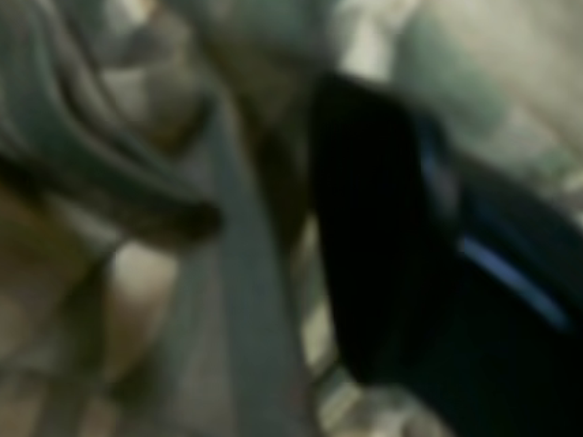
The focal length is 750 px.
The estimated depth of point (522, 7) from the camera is 10.8cm.
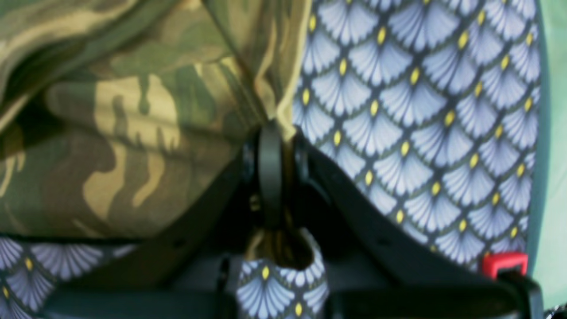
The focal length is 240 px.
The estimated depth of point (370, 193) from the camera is 13.4cm.
